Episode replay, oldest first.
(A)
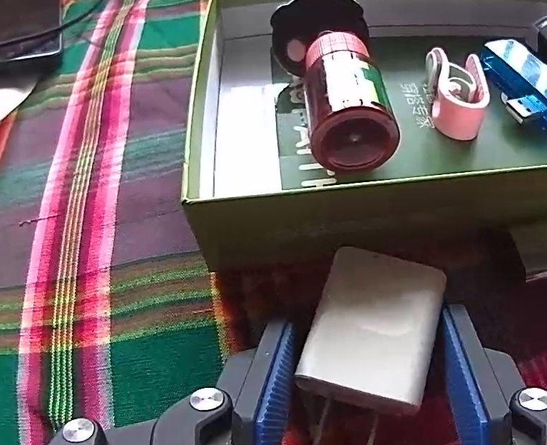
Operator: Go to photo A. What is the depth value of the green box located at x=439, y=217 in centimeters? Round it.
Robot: Looking through the camera, the green box located at x=439, y=217 is about 12 cm away.
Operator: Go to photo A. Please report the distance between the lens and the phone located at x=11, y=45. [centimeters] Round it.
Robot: In camera coordinates, the phone located at x=11, y=45 has a depth of 22 cm.
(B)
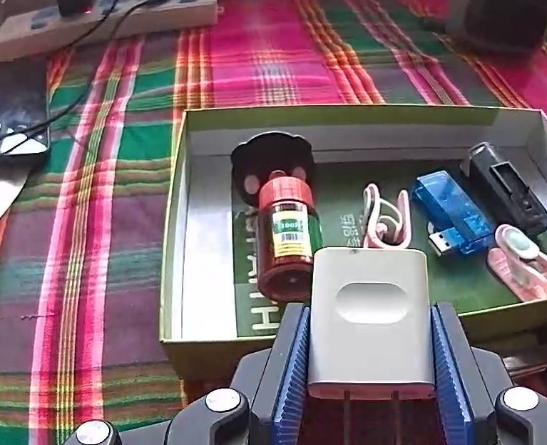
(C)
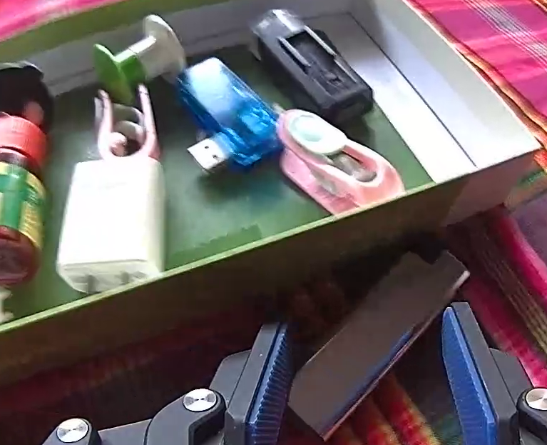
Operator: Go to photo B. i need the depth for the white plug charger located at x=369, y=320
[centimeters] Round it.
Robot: The camera sees the white plug charger located at x=369, y=320 at a depth of 11 cm.
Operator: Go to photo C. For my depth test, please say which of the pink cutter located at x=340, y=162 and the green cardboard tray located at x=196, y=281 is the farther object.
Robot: Looking at the pink cutter located at x=340, y=162 and the green cardboard tray located at x=196, y=281, the one further back is the pink cutter.
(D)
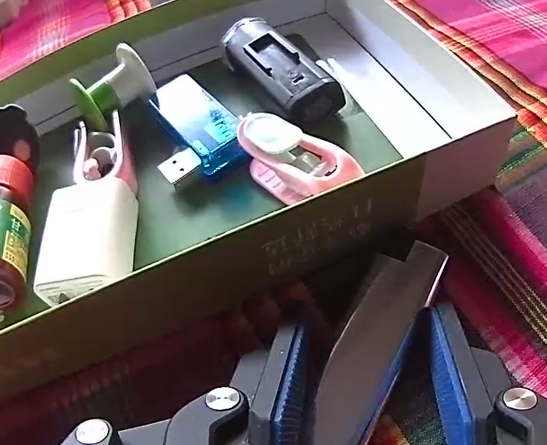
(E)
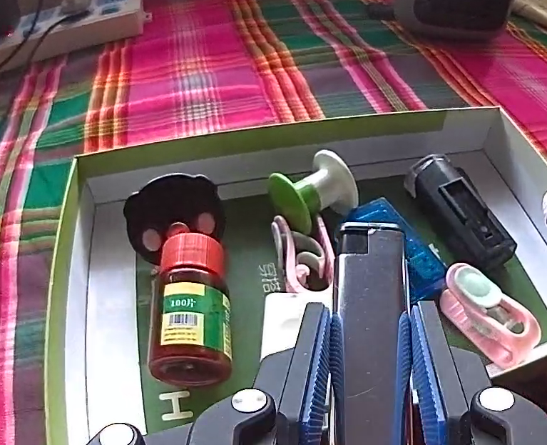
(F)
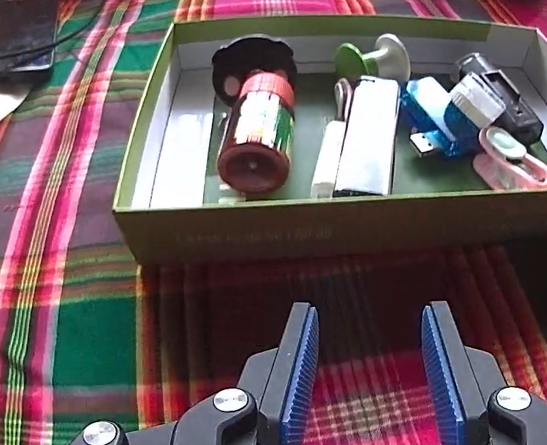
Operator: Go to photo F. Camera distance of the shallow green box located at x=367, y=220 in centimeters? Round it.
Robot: The image puts the shallow green box located at x=367, y=220 at a depth of 16 cm.
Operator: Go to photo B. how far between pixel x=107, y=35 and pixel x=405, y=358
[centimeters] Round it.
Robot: Pixel x=107, y=35 and pixel x=405, y=358 are 42 cm apart.
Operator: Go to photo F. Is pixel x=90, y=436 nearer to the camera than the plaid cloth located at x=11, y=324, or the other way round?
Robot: When the plaid cloth located at x=11, y=324 and pixel x=90, y=436 are compared by distance to the camera, the closer is pixel x=90, y=436.
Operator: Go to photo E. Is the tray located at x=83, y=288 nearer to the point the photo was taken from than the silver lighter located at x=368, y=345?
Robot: no
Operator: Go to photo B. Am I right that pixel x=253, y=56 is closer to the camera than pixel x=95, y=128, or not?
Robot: no
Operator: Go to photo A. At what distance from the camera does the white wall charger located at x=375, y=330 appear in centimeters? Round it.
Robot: The white wall charger located at x=375, y=330 has a depth from the camera of 10 cm.
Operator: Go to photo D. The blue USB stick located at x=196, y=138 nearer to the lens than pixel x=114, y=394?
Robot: no
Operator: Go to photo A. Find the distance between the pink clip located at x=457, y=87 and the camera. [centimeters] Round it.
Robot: The z-distance from the camera to the pink clip located at x=457, y=87 is 16 cm.
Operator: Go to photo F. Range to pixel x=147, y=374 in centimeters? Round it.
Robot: From where the picture was taken, pixel x=147, y=374 is about 15 cm away.
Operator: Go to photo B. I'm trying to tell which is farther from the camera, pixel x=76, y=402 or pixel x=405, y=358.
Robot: Of pixel x=76, y=402 and pixel x=405, y=358, the camera is farther from pixel x=76, y=402.
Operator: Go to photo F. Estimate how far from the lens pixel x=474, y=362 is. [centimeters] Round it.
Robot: The camera sees pixel x=474, y=362 at a depth of 9 cm.
